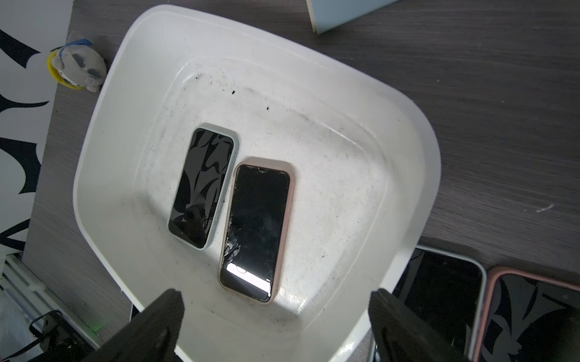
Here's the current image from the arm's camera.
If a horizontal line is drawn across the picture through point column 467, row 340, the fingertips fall above it.
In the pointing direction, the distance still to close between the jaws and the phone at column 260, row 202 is 145 millimeters.
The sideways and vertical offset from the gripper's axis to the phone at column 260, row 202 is 28 millimeters to the left and 42 millimeters down.
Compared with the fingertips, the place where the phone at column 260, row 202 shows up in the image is higher.
